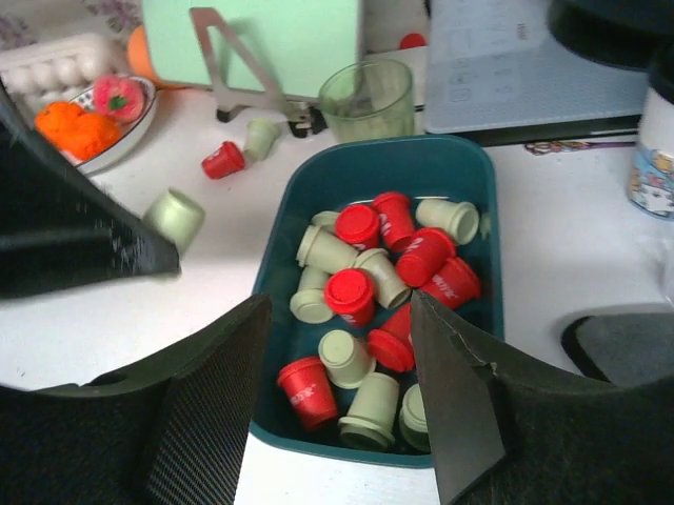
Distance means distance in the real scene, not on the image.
[INFO] Euclidean distance the spot at (x=635, y=159) to the spot at (x=531, y=155): 91 millimeters
[INFO] the spot at (x=531, y=155) z-depth: 378 millimeters
[INFO] camera depth of the spot at (x=460, y=306): 303 millimeters
